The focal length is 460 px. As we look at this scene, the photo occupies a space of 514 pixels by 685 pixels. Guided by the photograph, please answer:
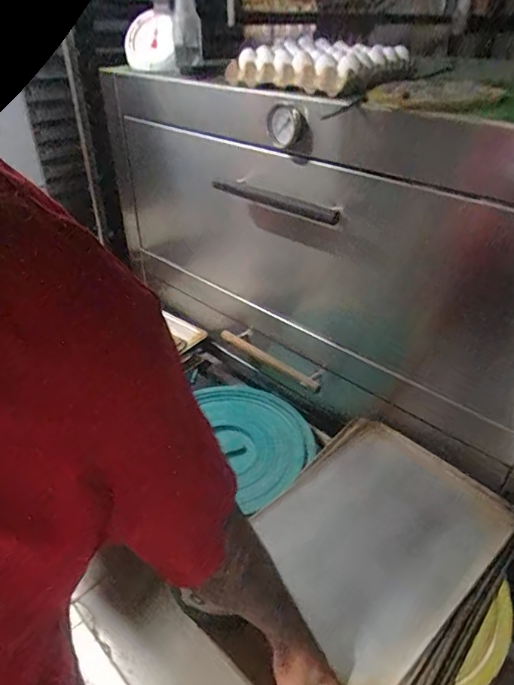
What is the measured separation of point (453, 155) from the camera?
0.708 meters

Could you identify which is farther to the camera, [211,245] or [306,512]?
[211,245]

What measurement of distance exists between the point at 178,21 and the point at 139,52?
141 mm

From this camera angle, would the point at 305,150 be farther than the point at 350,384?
No

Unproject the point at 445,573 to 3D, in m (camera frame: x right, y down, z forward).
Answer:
(0.366, 0.448, 0.892)

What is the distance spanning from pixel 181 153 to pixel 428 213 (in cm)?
73.2

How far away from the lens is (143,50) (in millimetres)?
1191

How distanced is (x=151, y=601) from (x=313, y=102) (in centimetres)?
134.5

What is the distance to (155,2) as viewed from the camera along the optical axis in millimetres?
1118

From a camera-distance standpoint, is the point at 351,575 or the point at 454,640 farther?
the point at 351,575

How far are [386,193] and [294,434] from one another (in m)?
0.617

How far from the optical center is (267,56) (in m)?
0.936

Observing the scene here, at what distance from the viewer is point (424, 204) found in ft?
2.600

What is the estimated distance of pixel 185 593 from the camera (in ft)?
3.915

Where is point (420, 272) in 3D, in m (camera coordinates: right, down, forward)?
(0.309, -0.131, 0.865)

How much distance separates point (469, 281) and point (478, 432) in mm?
321

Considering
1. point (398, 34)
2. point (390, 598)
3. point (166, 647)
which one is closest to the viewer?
point (390, 598)

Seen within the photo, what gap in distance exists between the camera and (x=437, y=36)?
154.9cm

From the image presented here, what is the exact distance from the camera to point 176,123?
3.991 ft

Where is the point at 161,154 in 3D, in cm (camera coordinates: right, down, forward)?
(-26.6, -52.4, 128.1)

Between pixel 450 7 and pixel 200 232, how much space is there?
1239 mm

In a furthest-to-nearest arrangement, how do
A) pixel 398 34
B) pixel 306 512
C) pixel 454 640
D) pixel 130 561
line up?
pixel 398 34 → pixel 130 561 → pixel 306 512 → pixel 454 640

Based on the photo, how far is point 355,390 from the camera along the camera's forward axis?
1.075 m
